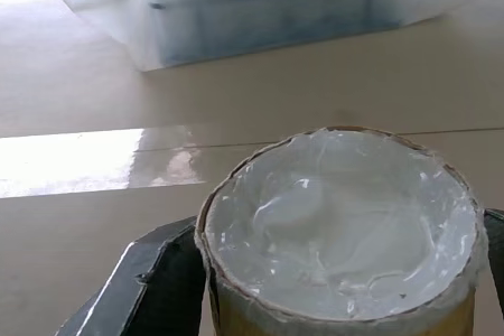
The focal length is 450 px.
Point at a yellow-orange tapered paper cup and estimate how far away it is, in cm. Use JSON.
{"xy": [344, 280], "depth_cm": 7.5}
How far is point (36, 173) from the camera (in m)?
0.23
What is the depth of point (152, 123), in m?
0.27
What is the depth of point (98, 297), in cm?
6.6
